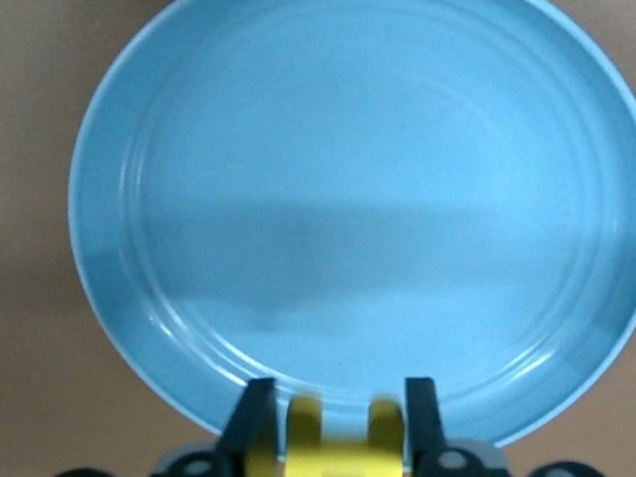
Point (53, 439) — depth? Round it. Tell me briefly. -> The range from the camera to point (53, 439) is 30 cm.
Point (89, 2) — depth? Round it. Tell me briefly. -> The range from the camera to point (89, 2) is 21 cm.
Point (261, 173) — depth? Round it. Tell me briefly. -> The range from the camera to point (261, 173) is 22 cm.
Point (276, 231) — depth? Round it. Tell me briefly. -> The range from the camera to point (276, 231) is 23 cm.
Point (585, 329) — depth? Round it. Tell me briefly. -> The range from the camera to point (585, 329) is 22 cm.
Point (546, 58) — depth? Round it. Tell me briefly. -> The range from the camera to point (546, 58) is 18 cm.
